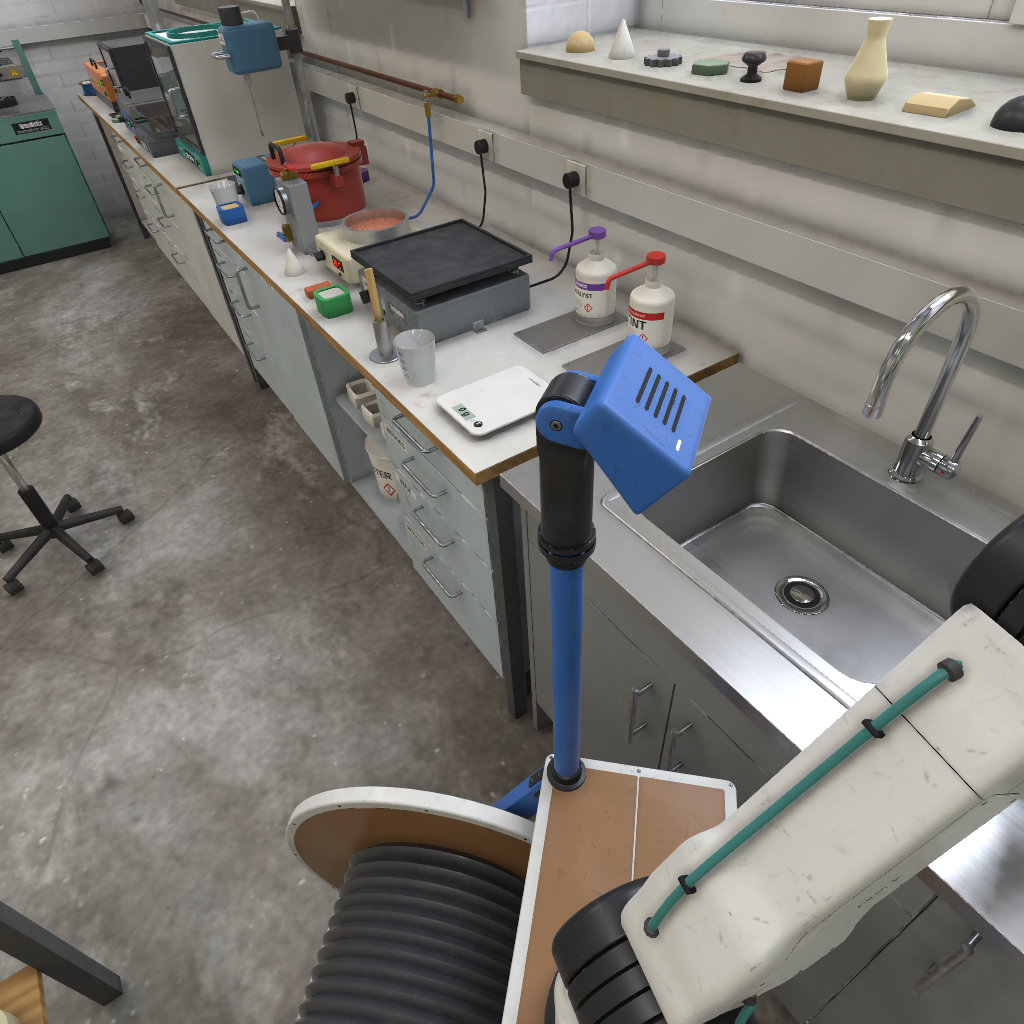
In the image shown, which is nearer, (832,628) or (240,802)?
(832,628)

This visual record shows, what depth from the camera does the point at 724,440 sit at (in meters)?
1.26

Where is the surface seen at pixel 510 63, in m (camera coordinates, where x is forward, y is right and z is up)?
(1.767, -0.004, 1.165)

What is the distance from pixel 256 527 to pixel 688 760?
1.88 meters

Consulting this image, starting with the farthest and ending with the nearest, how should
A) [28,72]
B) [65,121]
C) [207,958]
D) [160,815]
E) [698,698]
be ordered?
[65,121] → [28,72] → [160,815] → [207,958] → [698,698]

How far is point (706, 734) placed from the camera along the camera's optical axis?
42.13 inches

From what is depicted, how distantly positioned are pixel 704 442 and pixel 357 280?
1102 millimetres

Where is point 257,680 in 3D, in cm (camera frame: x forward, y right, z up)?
(201.6, -75.4, -49.9)

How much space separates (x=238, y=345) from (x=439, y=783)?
2396 mm

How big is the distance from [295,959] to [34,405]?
1825 millimetres

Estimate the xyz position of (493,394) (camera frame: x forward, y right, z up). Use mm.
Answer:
(1409, -38, 243)

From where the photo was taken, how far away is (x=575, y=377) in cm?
49.9

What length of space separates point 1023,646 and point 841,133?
1.05 metres

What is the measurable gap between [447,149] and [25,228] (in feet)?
12.18

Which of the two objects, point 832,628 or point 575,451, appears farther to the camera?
point 832,628

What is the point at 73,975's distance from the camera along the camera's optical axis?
4.320 feet

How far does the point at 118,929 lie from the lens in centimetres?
153.9

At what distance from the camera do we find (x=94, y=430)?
120.18 inches

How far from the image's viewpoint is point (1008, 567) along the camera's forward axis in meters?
0.37

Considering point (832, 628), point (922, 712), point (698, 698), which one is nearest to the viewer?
point (922, 712)

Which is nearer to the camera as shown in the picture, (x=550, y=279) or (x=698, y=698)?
(x=698, y=698)

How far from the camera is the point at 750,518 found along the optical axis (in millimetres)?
1352

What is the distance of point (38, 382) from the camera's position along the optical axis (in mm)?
3400
